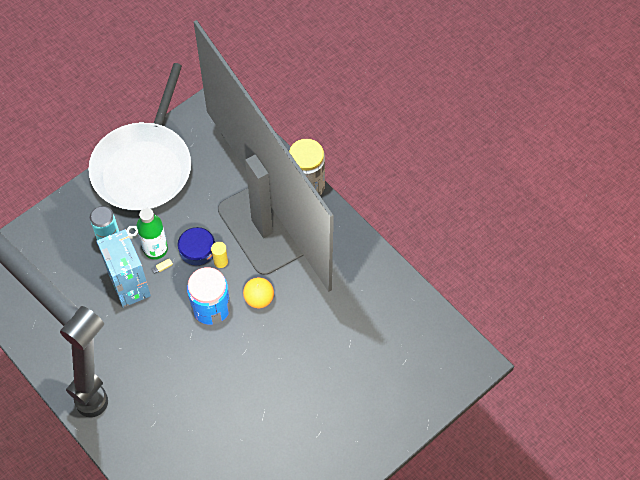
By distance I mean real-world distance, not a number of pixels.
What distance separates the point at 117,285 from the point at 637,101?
2141 mm

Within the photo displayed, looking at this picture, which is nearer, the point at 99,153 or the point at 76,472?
the point at 99,153

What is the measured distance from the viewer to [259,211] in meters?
2.62

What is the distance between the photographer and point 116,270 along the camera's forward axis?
8.244ft

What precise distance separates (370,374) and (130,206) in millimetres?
695

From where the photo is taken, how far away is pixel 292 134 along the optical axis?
3900 millimetres

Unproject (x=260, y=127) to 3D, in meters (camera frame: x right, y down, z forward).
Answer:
(-0.120, -0.226, 2.369)

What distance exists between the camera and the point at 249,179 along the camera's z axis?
2.56 metres

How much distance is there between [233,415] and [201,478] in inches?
5.96

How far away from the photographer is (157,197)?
2.78 m

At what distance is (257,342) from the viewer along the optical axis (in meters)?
2.61

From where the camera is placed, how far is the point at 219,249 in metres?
2.64

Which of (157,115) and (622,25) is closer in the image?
(157,115)

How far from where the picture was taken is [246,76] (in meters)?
4.01

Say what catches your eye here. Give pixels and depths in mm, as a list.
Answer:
- jar [208, 296]: 2523 mm

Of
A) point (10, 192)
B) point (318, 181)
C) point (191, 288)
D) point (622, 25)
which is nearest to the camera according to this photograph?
point (191, 288)

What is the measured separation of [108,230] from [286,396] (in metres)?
0.54

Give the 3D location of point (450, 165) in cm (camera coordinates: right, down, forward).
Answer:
(42.6, -24.3, 384.5)
